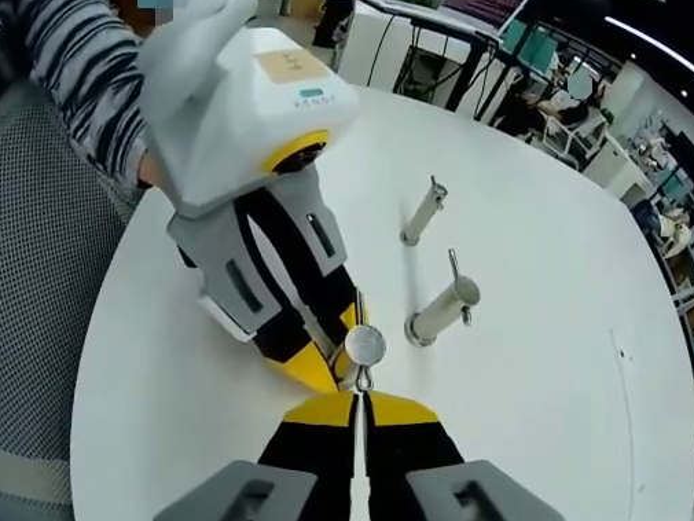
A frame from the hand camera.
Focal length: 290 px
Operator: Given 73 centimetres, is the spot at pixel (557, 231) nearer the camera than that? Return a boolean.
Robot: true
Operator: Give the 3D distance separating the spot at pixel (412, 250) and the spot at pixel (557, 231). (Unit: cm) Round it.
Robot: My estimate is 28 centimetres.
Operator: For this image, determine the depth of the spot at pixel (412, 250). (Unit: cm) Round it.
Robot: Around 25 centimetres.
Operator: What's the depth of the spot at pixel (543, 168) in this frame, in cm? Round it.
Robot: Roughly 48 centimetres.
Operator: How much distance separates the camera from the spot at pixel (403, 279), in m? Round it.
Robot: Somewhere near 0.23 metres.
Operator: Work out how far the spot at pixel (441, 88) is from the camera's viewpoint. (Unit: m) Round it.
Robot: 1.84 metres.
